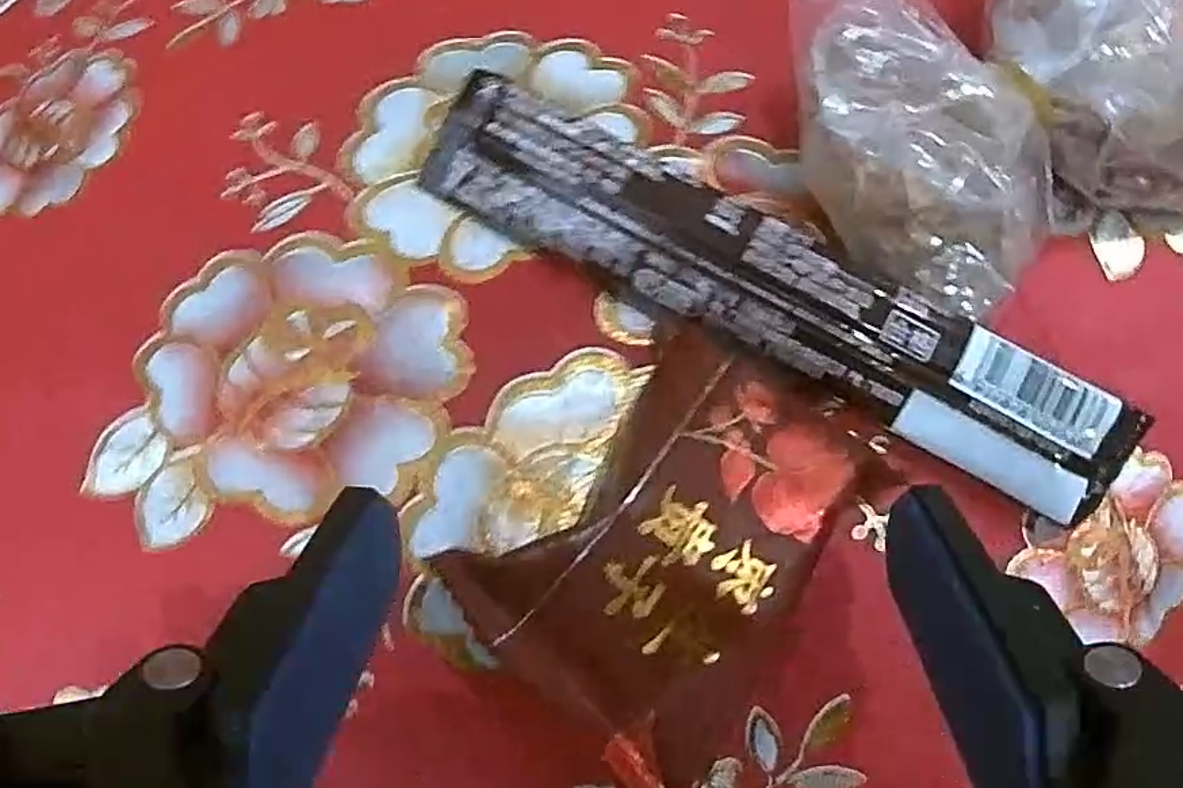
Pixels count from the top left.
I'm curious how wide the long black snack bar is.
Answer:
2.3 cm.
Give me the range from the camera to the red floral tablecloth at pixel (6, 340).
(A) 20.8 cm
(B) 13.8 cm
Answer:
(B) 13.8 cm
Kindly provide the distance between the long black snack bar at pixel (762, 286) and the red floral tablecloth.
(A) 10.8 cm
(B) 22.1 cm
(C) 15.5 cm
(D) 31.6 cm
Answer:
(C) 15.5 cm
